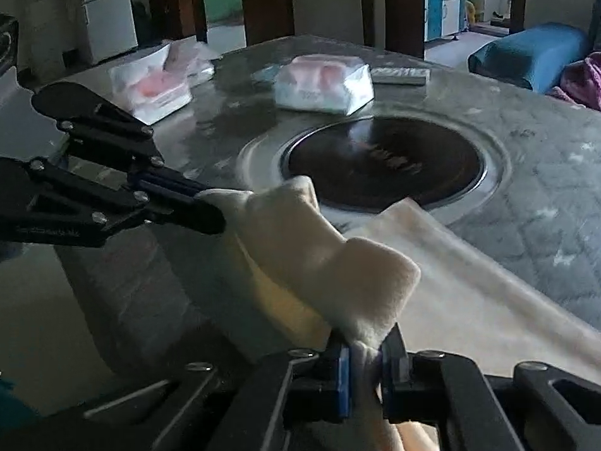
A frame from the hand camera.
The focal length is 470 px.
### What is the longest measurement of the soft tissue pack near (336, 84)? Report lengths in millimetres.
150 millimetres

### depth of the soft tissue pack near (336, 84)
Report lengths in millimetres.
655 millimetres

